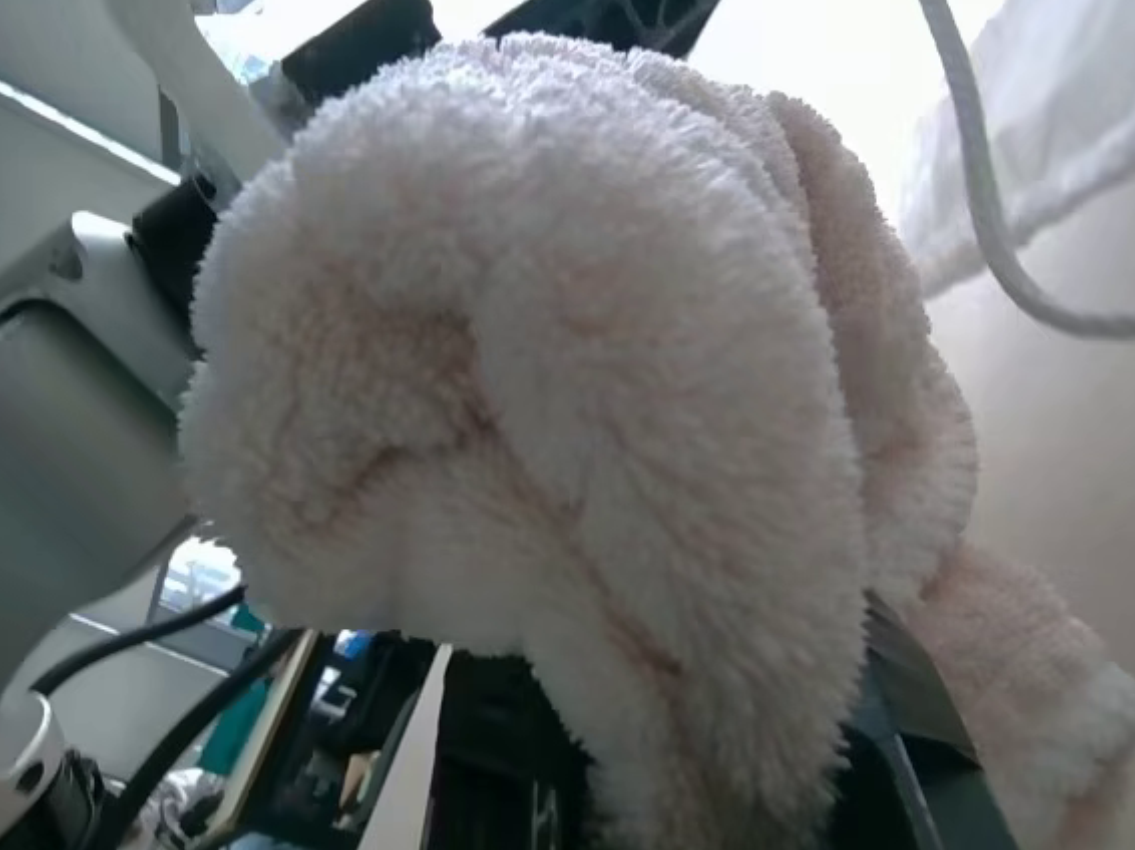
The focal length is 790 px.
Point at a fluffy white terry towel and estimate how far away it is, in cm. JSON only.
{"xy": [576, 385], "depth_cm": 5.2}
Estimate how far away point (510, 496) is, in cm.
5.6
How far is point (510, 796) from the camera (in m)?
0.056
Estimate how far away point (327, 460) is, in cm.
5.8
